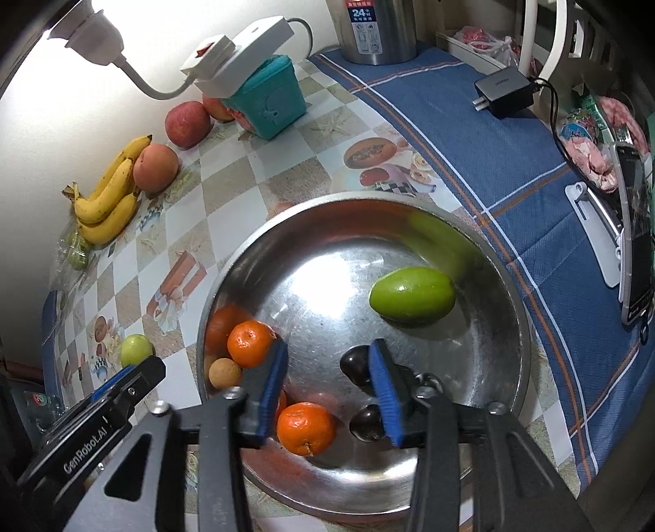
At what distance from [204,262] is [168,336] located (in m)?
0.09

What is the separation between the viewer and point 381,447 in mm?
152

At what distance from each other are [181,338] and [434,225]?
0.817 ft

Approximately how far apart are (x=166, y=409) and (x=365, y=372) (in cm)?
11.9

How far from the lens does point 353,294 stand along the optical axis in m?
0.19

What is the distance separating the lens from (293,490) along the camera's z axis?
0.13 metres

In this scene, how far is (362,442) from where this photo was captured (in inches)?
6.16

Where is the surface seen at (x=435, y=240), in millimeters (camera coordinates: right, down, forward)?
(78, -29, 165)

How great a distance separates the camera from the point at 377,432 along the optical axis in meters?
0.14

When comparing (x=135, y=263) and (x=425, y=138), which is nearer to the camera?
(x=425, y=138)

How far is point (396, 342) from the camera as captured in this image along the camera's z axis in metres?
0.17

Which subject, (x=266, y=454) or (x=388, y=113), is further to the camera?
(x=388, y=113)

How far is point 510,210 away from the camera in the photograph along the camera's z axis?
17.1 cm

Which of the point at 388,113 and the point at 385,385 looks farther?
the point at 388,113

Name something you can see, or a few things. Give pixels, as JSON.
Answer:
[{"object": "steel flask", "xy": [378, 29]}]

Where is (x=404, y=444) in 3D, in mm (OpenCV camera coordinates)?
(24, 51, 63)

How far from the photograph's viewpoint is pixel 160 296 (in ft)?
0.79

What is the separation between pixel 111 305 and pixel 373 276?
36.4cm
